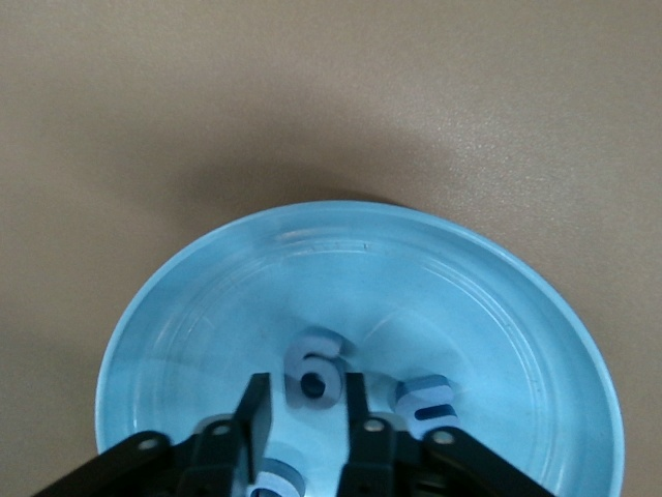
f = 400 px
Question: Is the spot at 343,202 less than 59 millimeters away from where the picture was taken?
Answer: No.

Question: Determine whether the spot at 628,104 or the spot at 110,464 is closer to the camera. Reply in plain English.
Answer: It's the spot at 110,464.

Question: Tell me the distance between the camera and the spot at 244,211. A rough figure will do. Reply in plain English.
Answer: Close to 160 millimeters.

Question: Given 260 millimeters, is the spot at 493,346 nearer the camera than that?
Answer: Yes.

Question: What's the straight distance from the spot at 343,202 over to the spot at 459,207? A rough figure will do. Reply in plain English.
Answer: Approximately 48 millimeters.

Question: Not the pixel distance, the real one: how far is the spot at 628,104 from the spot at 148,392? A rough figure will do. Reply in plain English.
Answer: Roughly 214 millimeters in a straight line.

